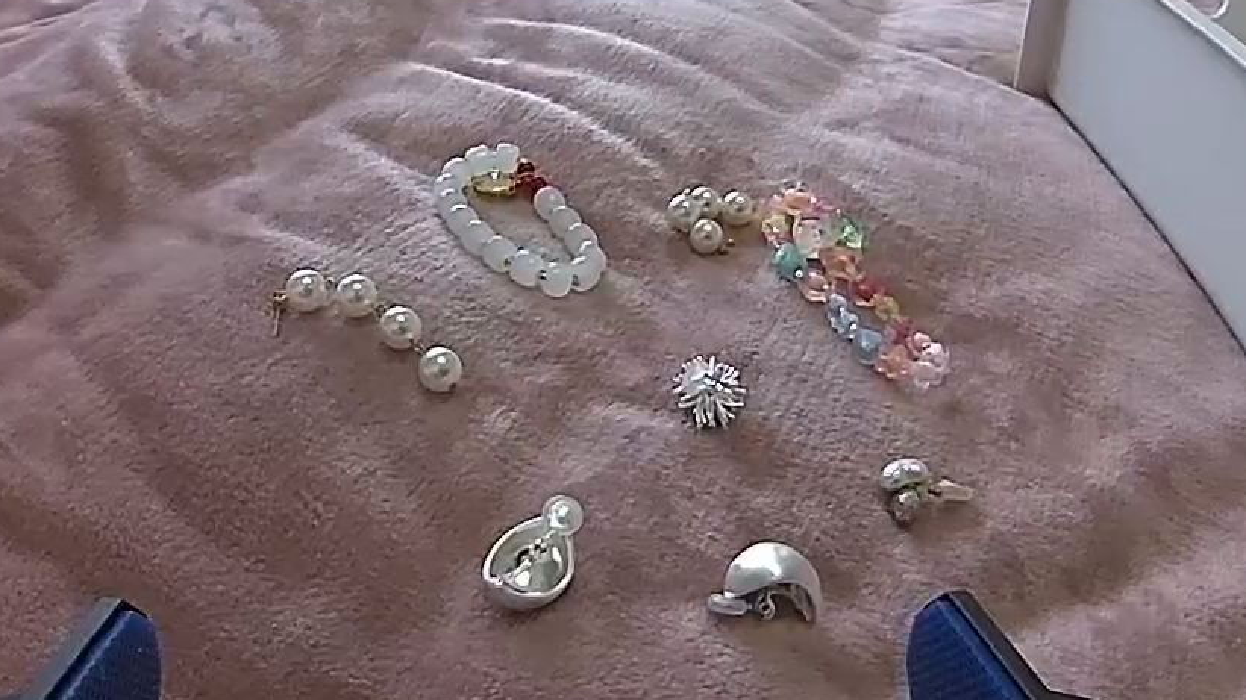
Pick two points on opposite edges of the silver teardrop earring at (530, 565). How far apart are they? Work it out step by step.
Physical size ≈ 2.5 cm
Opposite edges: (489, 595), (580, 531)
Size in the image = sqrt((580 - 489)^2 + (595 - 531)^2) = 111 px
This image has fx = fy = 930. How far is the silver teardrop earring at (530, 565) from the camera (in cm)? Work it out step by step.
Distance from the camera = focal length * physical size / size in the image = 930 * 2.5 / 111 = 20.9 cm
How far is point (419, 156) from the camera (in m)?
0.339
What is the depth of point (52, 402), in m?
0.230
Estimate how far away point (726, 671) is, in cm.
19.6
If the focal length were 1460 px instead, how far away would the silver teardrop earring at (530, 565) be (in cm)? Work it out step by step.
Distance from the camera = focal length * physical size / size in the image = 1460 * 2.5 / 111 = 32.9 cm
